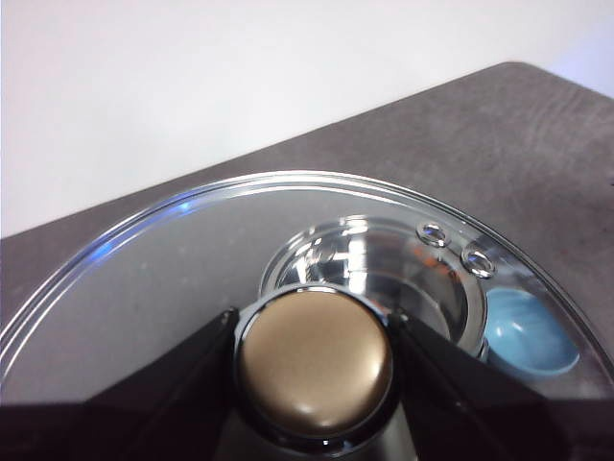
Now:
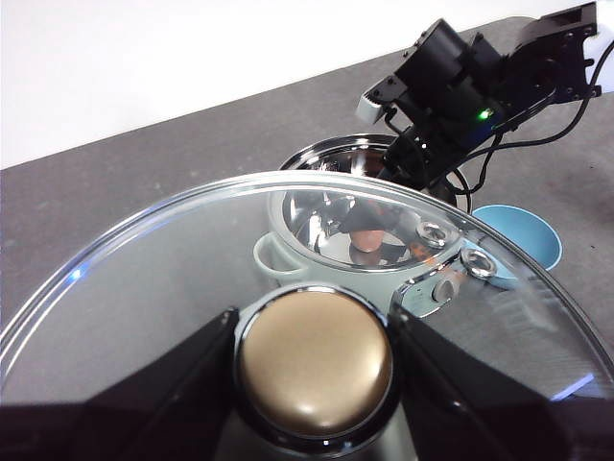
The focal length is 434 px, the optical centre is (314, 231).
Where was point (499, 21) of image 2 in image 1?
[492, 67]
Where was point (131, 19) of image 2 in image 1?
[112, 91]
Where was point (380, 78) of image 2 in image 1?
[373, 134]
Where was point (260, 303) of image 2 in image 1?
moved
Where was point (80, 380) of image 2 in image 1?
out of view
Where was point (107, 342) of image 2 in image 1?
out of view
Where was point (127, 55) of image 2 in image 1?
[108, 126]
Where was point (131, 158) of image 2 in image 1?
hidden
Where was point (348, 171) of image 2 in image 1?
[345, 254]
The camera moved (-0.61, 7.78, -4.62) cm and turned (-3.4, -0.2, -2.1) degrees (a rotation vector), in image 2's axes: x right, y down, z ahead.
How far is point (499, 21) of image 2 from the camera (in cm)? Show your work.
In image 1: (492, 67)
Lens distortion: small
Without the rotation = (492, 67) rotated by (3.4, 0.2, 2.1) degrees = (505, 44)
Shift in y = 44 - 21 = 23 px
Pixels from centre = 44 - 231 = -187 px
Depth = (focal length * move down - pixels from centre * move ahead) / shift = (434 * 7.78 - (-187) * (-4.62)) / 23 = (3376.52 - 863.94) / 23 = 2512.58 / 23 = 109.2 cm
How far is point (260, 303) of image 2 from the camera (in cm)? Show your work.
In image 1: it moved, so can't triangulate
Depth ~ 11.5 cm
